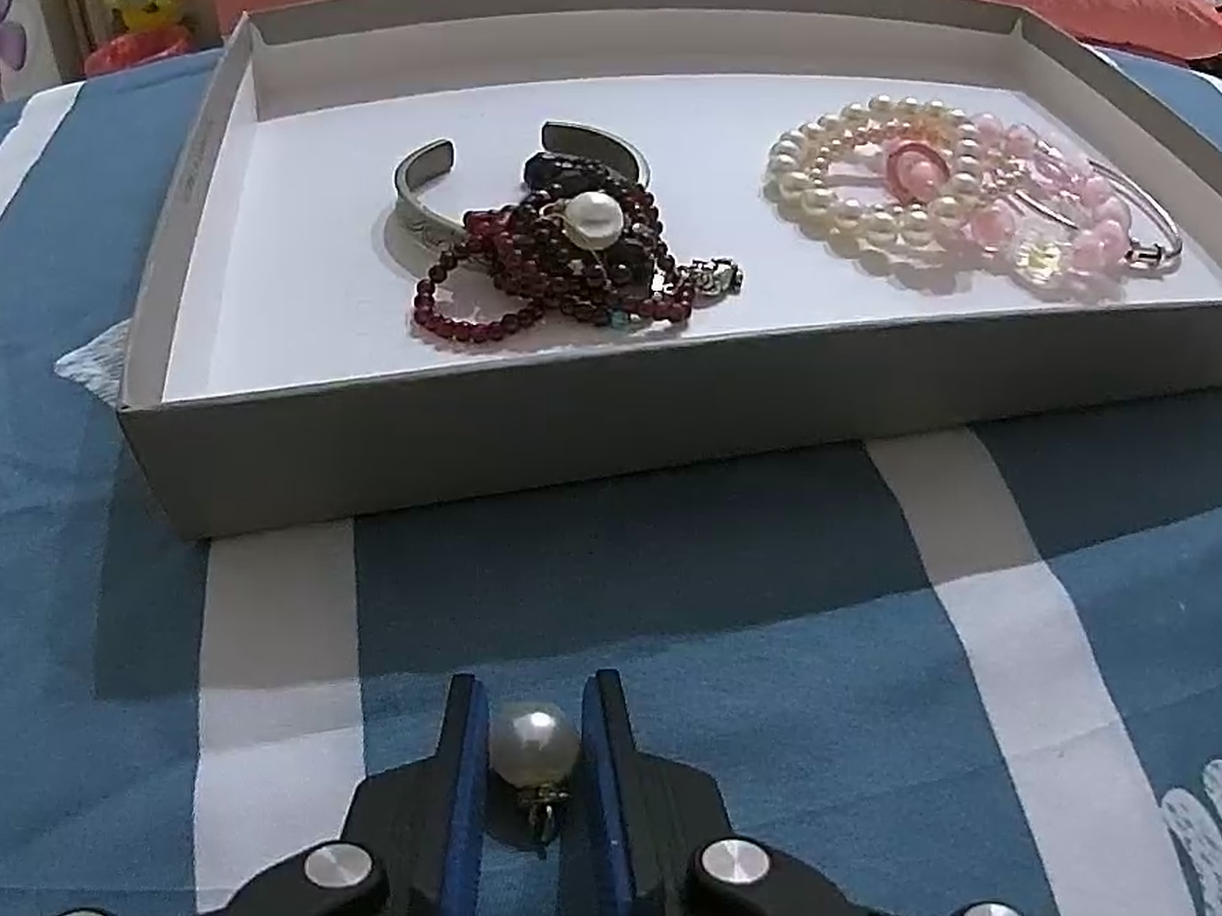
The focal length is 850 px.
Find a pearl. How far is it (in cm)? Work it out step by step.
Location: (534, 742)
Endpoints: (534, 702), (534, 789)
Span in pixels = 789 − 702 = 87 px
Physical span ≈ 1.3 cm
Depth = focal length × physical span / span in pixels = 850 × 1.3 / 87 = 12.7 cm
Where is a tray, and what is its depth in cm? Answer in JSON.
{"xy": [830, 353], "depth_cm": 14.0}
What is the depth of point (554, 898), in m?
0.11
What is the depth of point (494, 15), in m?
0.27
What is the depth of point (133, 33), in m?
1.65
